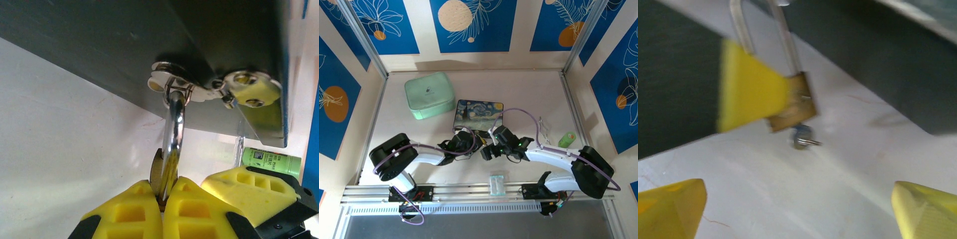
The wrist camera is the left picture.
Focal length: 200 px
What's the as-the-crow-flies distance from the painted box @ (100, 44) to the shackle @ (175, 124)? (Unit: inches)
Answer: 1.4 in
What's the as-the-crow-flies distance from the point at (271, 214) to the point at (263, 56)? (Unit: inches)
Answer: 5.9 in
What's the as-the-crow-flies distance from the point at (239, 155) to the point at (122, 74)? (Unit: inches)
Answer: 14.8 in
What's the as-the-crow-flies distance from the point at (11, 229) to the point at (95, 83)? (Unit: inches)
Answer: 2.9 in
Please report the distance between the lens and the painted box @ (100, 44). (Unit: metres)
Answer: 0.061 m
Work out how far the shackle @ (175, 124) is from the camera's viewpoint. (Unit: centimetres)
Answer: 6.8 cm
